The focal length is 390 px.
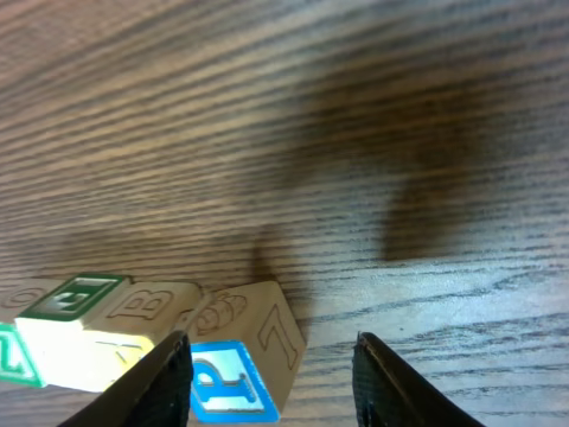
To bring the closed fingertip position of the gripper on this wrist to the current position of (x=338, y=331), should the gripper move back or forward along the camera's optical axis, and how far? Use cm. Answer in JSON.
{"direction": "forward", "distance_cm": 3.4}

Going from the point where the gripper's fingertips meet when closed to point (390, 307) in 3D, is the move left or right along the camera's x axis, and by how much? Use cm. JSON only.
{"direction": "right", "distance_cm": 3.6}

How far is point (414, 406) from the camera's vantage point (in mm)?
60

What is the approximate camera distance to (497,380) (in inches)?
4.66

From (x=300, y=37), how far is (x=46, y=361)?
139 millimetres

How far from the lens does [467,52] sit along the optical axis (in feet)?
0.290

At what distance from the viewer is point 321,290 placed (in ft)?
0.409

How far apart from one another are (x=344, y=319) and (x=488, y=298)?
0.141 ft

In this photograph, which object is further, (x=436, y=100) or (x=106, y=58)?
(x=106, y=58)

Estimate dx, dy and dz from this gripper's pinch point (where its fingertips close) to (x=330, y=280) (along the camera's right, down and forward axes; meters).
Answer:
(0.018, -0.013, 0.028)

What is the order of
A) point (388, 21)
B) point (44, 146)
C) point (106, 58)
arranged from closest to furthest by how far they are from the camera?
point (388, 21)
point (106, 58)
point (44, 146)

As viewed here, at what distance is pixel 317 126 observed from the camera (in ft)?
0.344

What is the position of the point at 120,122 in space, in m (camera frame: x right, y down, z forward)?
(-0.054, -0.030, 0.123)

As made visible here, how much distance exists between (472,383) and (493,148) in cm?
7.4

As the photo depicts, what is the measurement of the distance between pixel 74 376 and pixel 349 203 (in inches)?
4.50

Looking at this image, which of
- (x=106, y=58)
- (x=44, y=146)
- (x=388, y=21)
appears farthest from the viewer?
(x=44, y=146)

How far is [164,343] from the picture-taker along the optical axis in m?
0.083

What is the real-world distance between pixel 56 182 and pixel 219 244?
0.070m

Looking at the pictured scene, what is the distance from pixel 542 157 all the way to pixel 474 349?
5.9 cm

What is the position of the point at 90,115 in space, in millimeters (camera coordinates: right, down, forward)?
(-65, -33, 126)

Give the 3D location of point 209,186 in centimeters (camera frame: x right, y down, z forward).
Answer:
(-2.4, -0.9, 12.3)

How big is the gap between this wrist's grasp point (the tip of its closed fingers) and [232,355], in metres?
0.016

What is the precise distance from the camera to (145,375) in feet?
0.225

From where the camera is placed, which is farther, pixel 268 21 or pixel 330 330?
pixel 330 330

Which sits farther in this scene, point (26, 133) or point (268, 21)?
point (26, 133)

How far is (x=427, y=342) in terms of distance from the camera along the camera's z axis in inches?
4.75

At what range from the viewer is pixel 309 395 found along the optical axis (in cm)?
14.4
